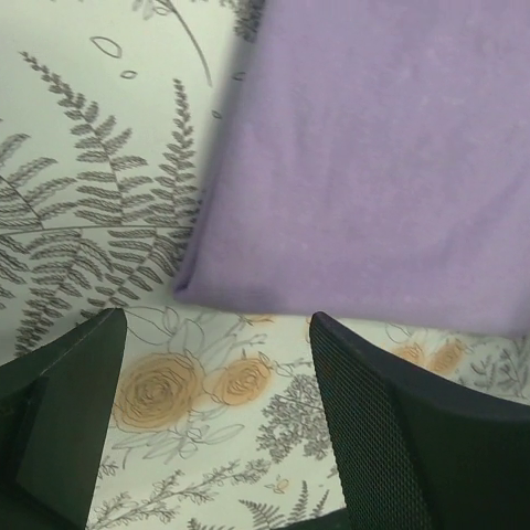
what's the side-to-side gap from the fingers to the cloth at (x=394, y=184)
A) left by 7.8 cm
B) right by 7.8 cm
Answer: B) right by 7.8 cm
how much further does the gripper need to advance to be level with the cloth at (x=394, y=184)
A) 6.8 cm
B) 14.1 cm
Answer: A) 6.8 cm
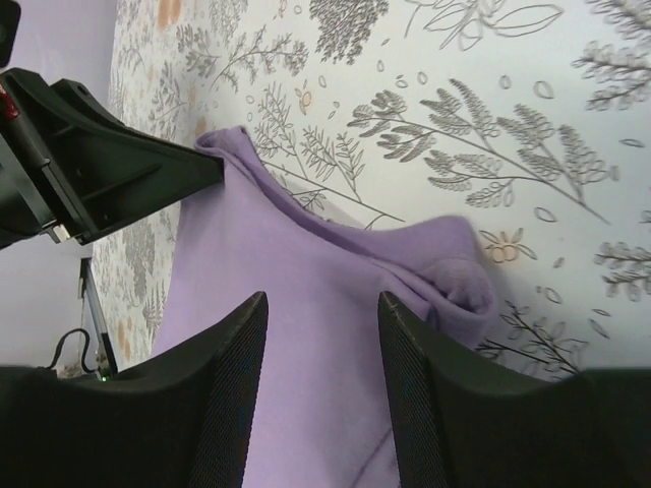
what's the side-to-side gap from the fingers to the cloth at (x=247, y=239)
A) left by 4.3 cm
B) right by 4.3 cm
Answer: A) left by 4.3 cm
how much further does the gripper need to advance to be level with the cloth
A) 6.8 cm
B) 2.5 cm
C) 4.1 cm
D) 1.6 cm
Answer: A) 6.8 cm
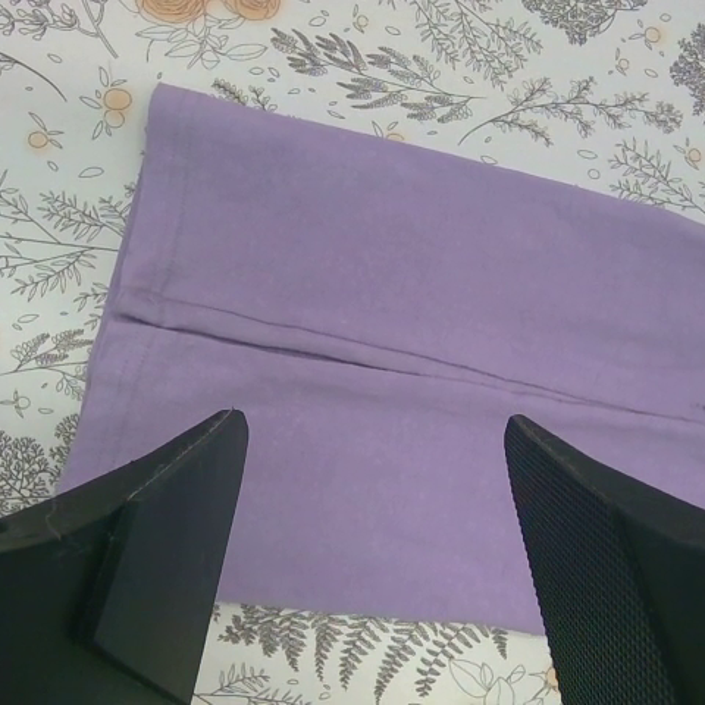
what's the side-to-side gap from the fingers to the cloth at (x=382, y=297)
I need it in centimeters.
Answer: Right by 0.4 cm.
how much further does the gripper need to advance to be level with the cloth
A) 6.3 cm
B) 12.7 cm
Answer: B) 12.7 cm
